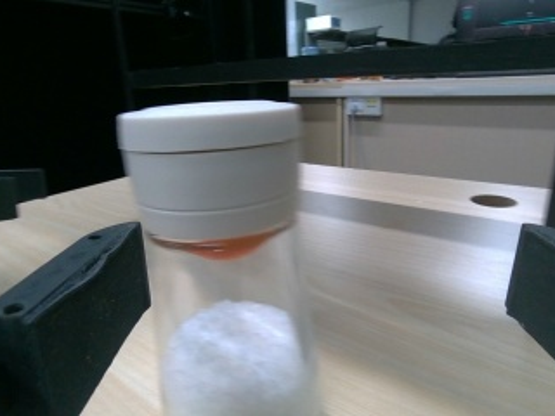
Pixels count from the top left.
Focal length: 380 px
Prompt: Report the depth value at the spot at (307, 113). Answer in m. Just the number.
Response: 1.968

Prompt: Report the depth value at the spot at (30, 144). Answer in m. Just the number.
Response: 1.268

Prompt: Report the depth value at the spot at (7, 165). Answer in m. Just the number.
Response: 1.229

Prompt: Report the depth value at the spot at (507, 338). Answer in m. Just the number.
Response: 0.259

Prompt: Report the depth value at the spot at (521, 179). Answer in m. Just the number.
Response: 1.506

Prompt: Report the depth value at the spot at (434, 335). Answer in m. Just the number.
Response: 0.267

